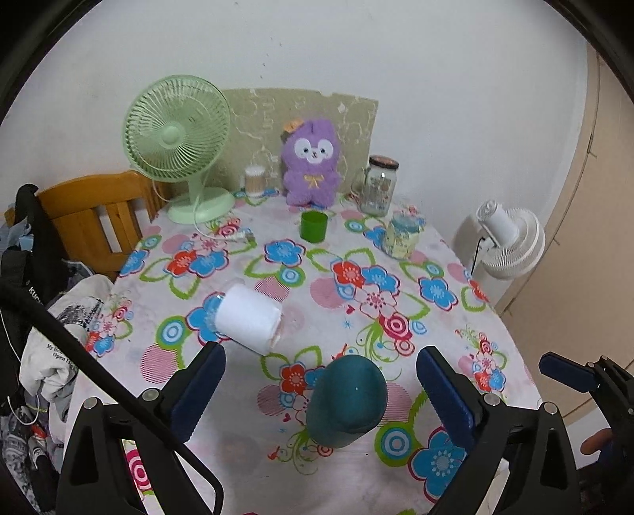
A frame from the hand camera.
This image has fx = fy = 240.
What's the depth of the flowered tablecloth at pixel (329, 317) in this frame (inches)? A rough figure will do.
Looks like 13 in.
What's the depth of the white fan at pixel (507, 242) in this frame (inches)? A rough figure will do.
Looks like 25 in.
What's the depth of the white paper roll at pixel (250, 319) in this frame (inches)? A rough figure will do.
Looks like 10 in.
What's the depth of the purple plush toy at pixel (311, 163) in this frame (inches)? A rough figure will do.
Looks like 21 in.
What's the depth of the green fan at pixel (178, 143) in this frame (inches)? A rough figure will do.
Looks like 13 in.
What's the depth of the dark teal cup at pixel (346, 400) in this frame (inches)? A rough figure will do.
Looks like 6 in.
